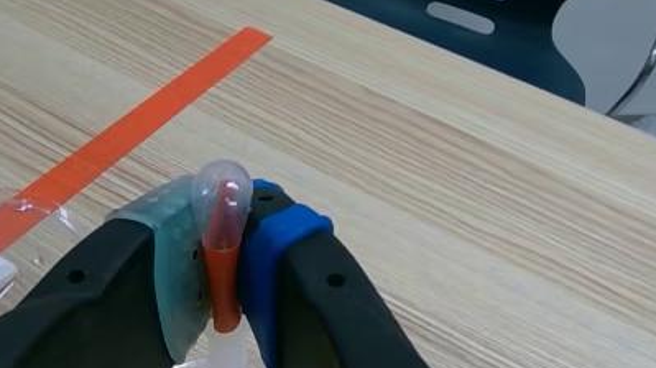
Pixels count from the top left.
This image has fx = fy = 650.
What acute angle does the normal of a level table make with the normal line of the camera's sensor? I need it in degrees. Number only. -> 46
